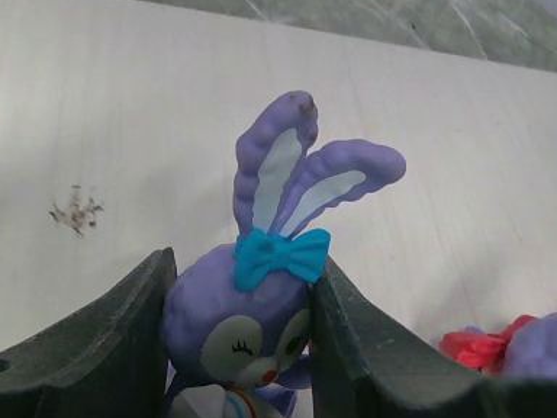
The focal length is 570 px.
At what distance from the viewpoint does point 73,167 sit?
0.186 meters

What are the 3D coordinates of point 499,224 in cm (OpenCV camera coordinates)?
(9.1, 0.6, 23.6)

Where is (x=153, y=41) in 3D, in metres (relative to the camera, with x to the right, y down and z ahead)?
(-0.051, -0.069, 0.230)

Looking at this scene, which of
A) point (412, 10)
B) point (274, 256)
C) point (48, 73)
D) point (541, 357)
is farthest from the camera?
point (412, 10)

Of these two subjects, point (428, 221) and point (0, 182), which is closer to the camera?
point (0, 182)

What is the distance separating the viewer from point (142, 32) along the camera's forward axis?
0.756ft

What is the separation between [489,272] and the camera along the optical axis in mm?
220

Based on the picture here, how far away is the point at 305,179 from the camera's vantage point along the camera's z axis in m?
0.116

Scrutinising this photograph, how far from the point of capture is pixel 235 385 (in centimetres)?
11.8

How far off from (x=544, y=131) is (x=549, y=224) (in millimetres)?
60

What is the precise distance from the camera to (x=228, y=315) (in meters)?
0.113

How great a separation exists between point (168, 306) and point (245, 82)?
5.37 inches

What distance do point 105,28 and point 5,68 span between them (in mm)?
45

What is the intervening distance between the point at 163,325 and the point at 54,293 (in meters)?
0.061

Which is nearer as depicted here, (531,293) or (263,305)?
(263,305)

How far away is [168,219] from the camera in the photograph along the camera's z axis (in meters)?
0.188

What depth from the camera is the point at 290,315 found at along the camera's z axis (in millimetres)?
119

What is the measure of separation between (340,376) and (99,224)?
0.118 m

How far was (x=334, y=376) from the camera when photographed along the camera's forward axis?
0.285ft

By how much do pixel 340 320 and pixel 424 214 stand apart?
0.137m

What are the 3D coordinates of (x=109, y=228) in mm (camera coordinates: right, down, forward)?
(-54, 6, 179)

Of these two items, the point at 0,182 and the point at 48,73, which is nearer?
the point at 0,182

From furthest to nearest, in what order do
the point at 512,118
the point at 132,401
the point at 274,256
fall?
the point at 512,118, the point at 274,256, the point at 132,401
